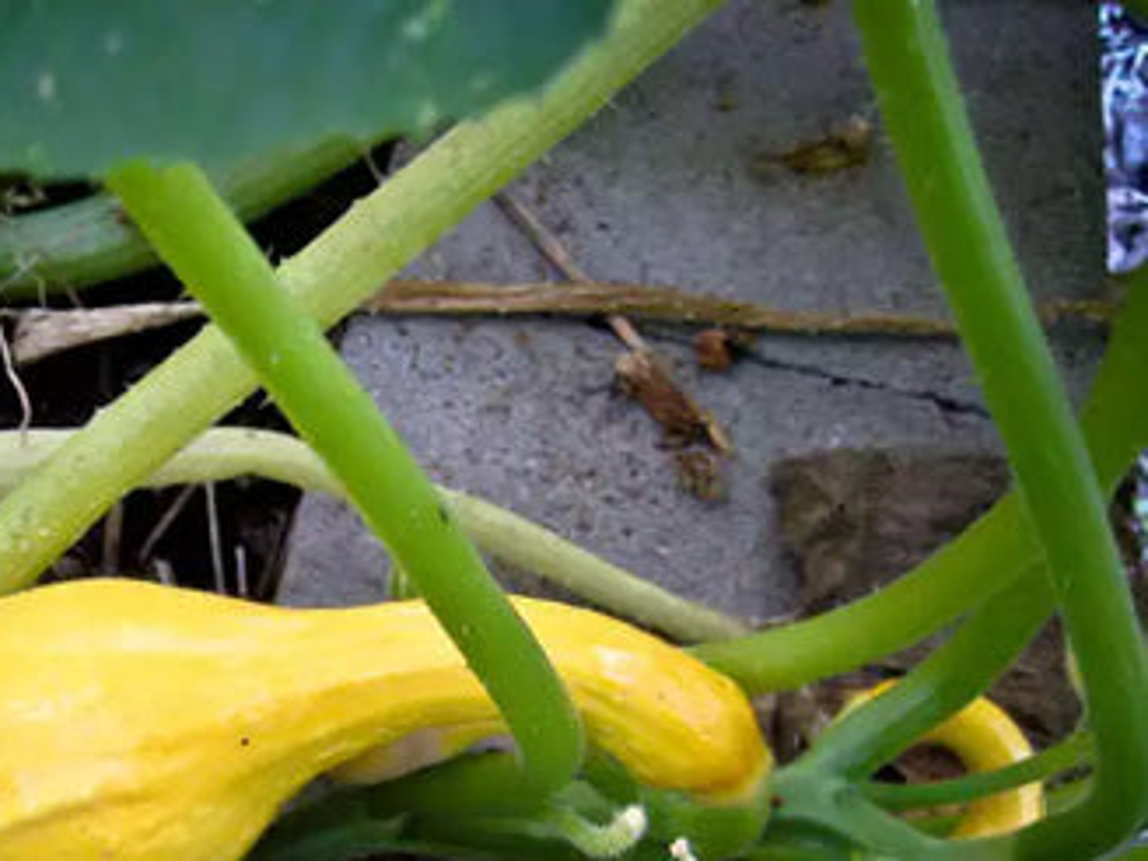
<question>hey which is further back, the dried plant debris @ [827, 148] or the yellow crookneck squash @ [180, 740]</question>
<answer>the dried plant debris</answer>
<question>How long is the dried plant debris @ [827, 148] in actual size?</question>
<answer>1.2 inches</answer>
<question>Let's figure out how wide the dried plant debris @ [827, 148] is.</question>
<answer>0.4 inches</answer>
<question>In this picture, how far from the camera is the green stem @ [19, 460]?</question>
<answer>25.5 inches</answer>
